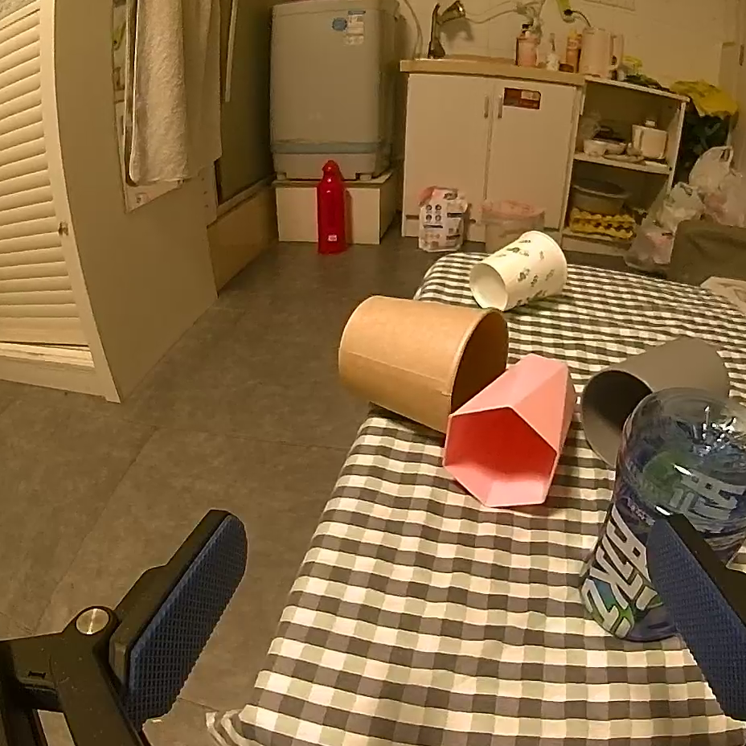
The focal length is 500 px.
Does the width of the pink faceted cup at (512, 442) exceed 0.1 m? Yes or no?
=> no
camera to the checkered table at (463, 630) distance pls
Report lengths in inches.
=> about 8 in
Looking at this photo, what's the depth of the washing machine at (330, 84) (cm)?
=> about 168 cm
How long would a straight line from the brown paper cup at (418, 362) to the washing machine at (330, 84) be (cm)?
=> about 185 cm
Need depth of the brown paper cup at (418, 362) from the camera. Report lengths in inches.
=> about 11 in
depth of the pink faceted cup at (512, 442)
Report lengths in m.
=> about 0.30 m
